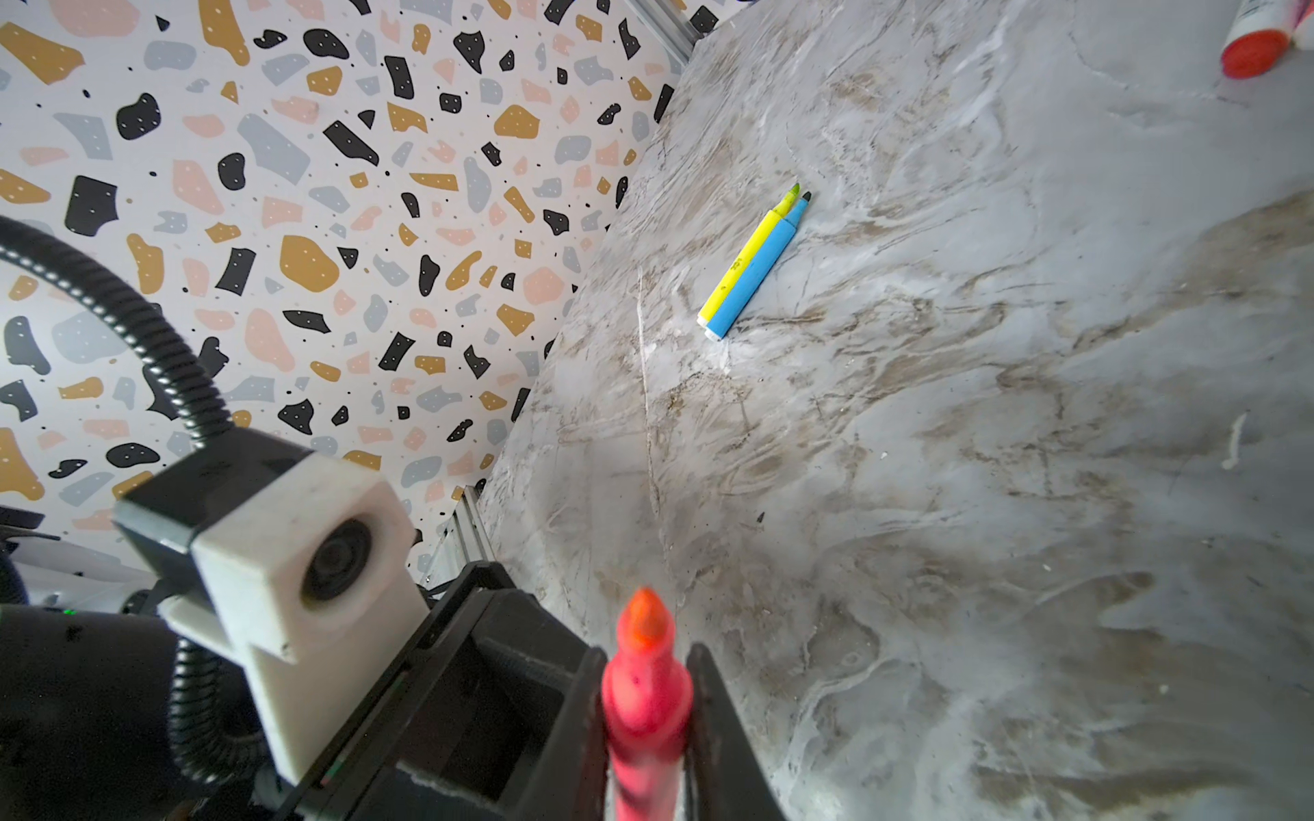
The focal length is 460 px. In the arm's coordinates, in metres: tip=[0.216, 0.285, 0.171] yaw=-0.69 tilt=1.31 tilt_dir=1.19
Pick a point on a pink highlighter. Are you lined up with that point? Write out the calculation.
Pink highlighter: pixel (645, 679)
Spot straight below the gripper: (948, 734)
Offset right in the picture ≈ 0.023 m (measured parallel to the ground, though from here the point appears left of the landing spot)
Offset up in the picture ≈ -0.008 m (measured parallel to the ground, though from here the point appears above the landing spot)
Picture right, in the arm's axes = (cos(yaw), sin(yaw)) = (cos(-0.69), sin(-0.69)) = (0.771, -0.637)
Picture up, in the arm's axes = (-sin(yaw), cos(yaw)) = (0.637, 0.771)
Move = offset right * picture right + offset up * picture up = 0.023 * (0.771, -0.637) + (-0.008) * (0.637, 0.771) = (0.013, -0.021) m
New position = tip + move = (0.216, 0.285) + (0.013, -0.021) = (0.229, 0.264) m
Distance to move = sqrt(0.013^2 + (-0.021)^2) = 0.025 m
Lined up (within 0.02 m)? 0.025 >= 0.02, so no
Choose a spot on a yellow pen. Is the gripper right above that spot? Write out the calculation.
Yellow pen: pixel (777, 212)
Spot straight below the gripper: (948, 734)
Offset right in the picture ≈ 0.013 m (measured parallel to the ground, though from here the point appears left of the landing spot)
Offset up in the picture ≈ 0.313 m
Picture right, in the arm's axes = (cos(yaw), sin(yaw)) = (cos(-0.69), sin(-0.69)) = (0.771, -0.637)
Picture up, in the arm's axes = (-sin(yaw), cos(yaw)) = (0.637, 0.771)
Move = offset right * picture right + offset up * picture up = 0.013 * (0.771, -0.637) + 0.313 * (0.637, 0.771) = (0.209, 0.233) m
New position = tip + move = (0.216, 0.285) + (0.209, 0.233) = (0.425, 0.518) m
Distance to move = sqrt(0.209^2 + 0.233^2) = 0.313 m
Lined up (within 0.02 m)? 0.313 >= 0.02, so no
